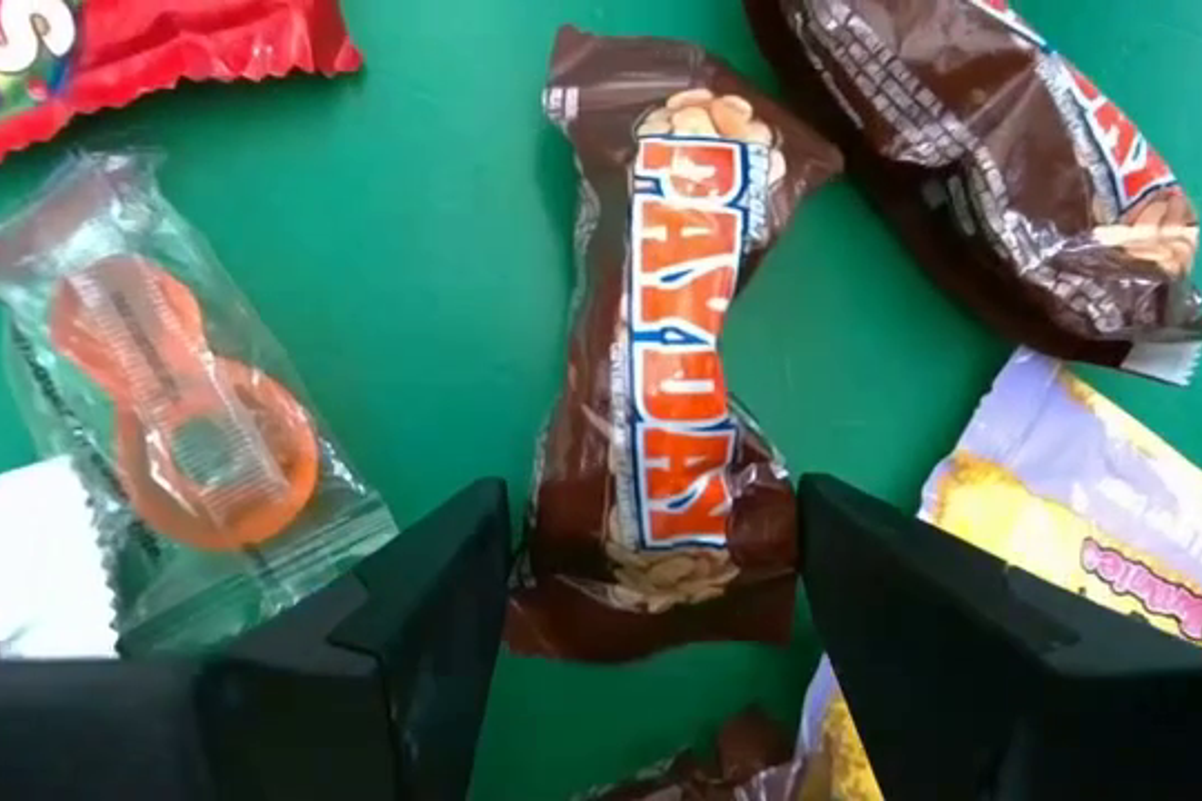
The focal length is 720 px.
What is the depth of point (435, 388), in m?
0.109
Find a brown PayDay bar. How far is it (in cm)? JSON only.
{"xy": [657, 570], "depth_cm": 9.5}
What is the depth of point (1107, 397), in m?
0.121
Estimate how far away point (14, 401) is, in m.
0.102
